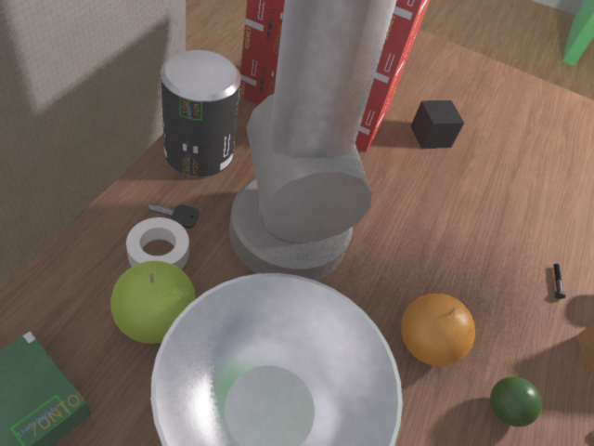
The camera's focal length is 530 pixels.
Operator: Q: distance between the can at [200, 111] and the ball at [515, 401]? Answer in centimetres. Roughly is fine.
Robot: 36 cm
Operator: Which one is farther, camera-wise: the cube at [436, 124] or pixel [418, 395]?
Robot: The cube at [436, 124]
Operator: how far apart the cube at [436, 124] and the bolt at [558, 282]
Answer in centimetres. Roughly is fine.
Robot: 22 cm
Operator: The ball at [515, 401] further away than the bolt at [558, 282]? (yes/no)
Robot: No
